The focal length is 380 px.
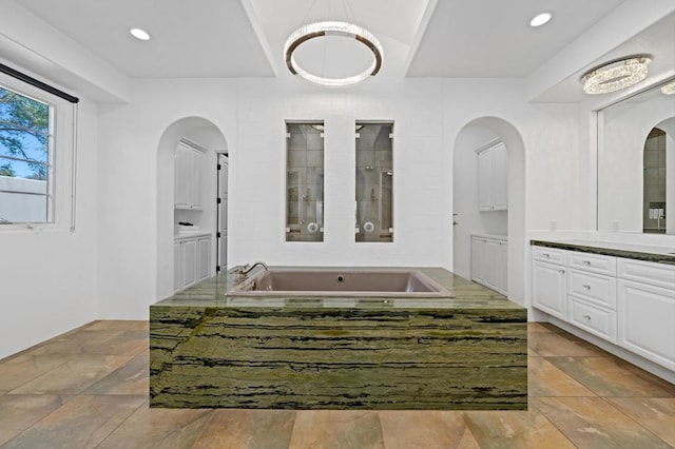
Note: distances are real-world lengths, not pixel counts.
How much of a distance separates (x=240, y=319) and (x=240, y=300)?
6.7 inches

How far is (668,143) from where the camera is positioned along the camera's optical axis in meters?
2.91

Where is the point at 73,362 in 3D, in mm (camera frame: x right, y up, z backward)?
(-1914, -997, -2773)

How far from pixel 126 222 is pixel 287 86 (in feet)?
7.08

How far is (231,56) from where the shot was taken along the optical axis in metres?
3.41

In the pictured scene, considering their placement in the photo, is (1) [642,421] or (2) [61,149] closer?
(1) [642,421]

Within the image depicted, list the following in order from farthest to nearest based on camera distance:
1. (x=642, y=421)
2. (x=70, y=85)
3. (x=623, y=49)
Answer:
1. (x=70, y=85)
2. (x=623, y=49)
3. (x=642, y=421)

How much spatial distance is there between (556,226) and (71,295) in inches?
187

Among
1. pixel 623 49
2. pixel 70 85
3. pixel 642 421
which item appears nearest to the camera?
pixel 642 421

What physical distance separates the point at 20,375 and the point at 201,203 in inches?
137

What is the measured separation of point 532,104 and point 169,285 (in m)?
4.24

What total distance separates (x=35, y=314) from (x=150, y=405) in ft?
5.91

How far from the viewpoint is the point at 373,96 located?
3.93 meters

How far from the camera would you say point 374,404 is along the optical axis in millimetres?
2051

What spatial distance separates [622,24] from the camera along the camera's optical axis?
2.59m

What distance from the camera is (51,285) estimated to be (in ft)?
10.8

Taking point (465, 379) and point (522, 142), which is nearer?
point (465, 379)

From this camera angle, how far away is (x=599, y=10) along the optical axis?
8.73ft

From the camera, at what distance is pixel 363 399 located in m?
2.05

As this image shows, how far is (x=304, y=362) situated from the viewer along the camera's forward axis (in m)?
2.05

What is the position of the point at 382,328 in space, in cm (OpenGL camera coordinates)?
(24, -55, -204)

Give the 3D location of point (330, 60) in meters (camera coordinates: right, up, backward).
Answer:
(-0.07, 1.70, -3.97)

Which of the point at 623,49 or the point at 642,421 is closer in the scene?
the point at 642,421
